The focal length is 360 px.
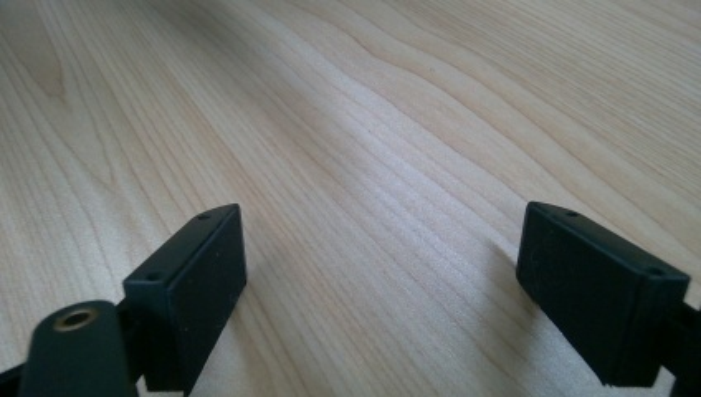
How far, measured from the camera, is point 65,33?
0.155 metres

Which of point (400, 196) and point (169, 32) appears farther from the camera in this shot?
point (169, 32)

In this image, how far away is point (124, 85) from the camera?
13.9 cm

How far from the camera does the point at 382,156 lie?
12.2cm

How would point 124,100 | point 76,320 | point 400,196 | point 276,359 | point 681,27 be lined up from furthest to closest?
point 681,27
point 124,100
point 400,196
point 276,359
point 76,320

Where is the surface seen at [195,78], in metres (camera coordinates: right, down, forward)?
(-0.060, -0.047, 0.140)

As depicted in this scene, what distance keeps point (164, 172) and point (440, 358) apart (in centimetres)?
10.2

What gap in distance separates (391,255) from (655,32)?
0.515 feet

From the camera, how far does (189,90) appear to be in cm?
13.7

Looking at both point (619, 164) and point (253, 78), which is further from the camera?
point (253, 78)

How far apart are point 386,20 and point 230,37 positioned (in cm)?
6.8

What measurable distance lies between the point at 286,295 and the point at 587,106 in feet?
0.417

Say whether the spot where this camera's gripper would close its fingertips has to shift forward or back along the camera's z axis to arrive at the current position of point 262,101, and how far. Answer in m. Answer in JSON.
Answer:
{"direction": "forward", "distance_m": 0.022}

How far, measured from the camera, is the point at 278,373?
9.0 cm

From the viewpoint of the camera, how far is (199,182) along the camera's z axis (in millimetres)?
117

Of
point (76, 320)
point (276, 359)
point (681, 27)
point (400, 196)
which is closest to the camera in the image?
point (76, 320)

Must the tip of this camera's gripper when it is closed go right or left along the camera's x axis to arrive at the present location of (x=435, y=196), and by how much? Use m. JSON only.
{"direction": "right", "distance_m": 0.018}

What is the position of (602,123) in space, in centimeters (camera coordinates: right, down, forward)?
(9.2, -2.7, 12.9)

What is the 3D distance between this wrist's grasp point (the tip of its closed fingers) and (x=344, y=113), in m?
0.043

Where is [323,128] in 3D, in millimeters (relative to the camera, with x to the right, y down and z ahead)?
(-9, -25, 128)

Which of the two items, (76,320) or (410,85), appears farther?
(410,85)

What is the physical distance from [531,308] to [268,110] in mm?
107

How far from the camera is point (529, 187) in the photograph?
0.116m

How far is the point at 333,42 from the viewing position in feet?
0.495

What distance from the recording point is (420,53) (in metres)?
0.147

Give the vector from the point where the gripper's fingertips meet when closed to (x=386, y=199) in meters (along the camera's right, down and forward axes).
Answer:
(0.003, -0.006, 0.002)
